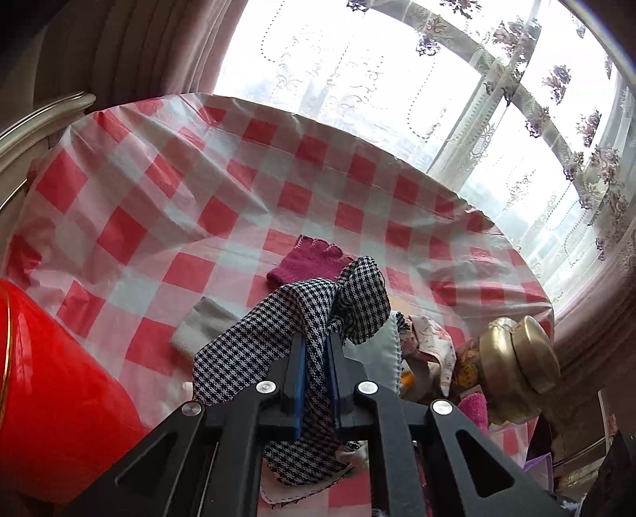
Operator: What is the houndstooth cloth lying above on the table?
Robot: The houndstooth cloth is above a checked tablecloth that covers the table.
Operator: From where this photo was taken, how far away is the point at (365, 213)?
Robot: 47.9 cm
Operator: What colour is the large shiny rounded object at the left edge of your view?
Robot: The large shiny rounded object on the left is red.
Operator: Quick sanity check: the checked tablecloth located at (166, 191) more than 60 cm out from the camera?
Robot: no
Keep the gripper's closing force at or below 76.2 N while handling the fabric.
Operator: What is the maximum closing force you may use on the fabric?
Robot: 76.2 N
Operator: At what distance from the camera does the black-and-white houndstooth pouch located at (301, 317) appear?
Robot: 12.2 cm
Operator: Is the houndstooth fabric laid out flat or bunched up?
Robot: Bunched up
